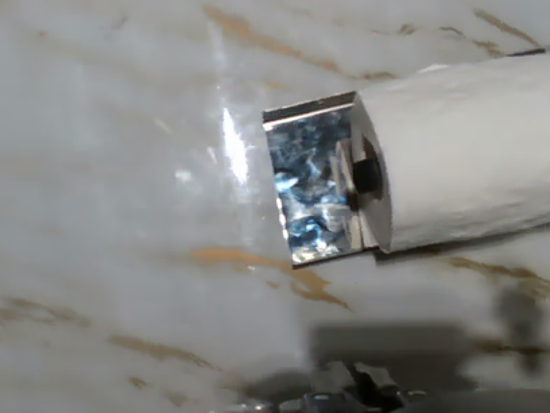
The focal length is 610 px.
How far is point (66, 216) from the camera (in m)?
0.40
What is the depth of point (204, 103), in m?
0.39
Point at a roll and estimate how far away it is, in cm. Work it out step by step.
Pixel: (492, 136)
Opposite edges: (473, 63), (501, 232)
Size in pixels = √((501 − 473)² + (232 − 63)²) = 171 px
Actual size ≈ 8.4 cm
Distance = focal length × actual size / size in pixels = 610 × 8.4 / 171 = 30.0 cm
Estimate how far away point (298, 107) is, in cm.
39.0
